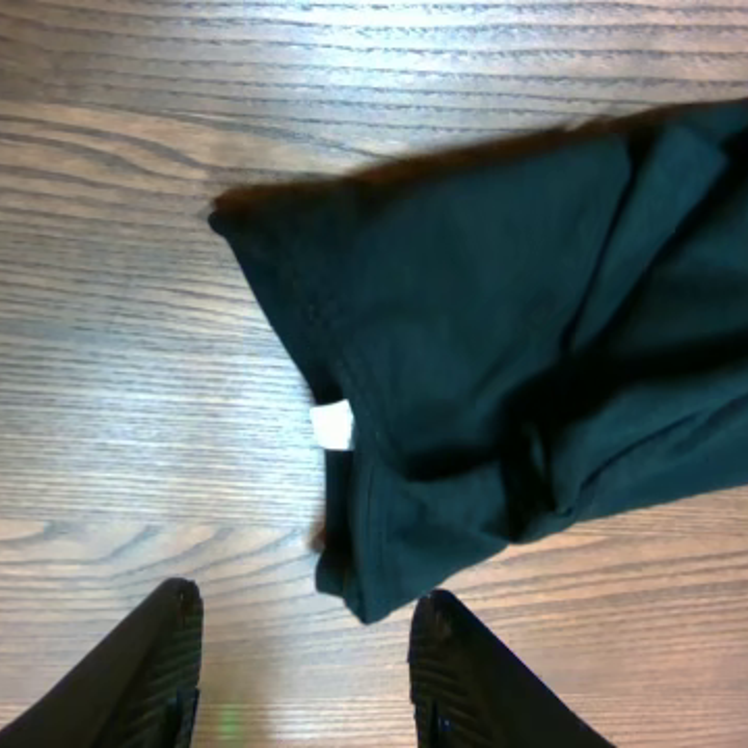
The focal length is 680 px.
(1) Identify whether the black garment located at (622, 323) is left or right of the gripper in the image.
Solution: right
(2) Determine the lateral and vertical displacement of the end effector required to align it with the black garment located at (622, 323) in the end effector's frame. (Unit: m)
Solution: right: 0.119, down: 0.023
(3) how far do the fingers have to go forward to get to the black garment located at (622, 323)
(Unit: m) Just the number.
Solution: 0.170
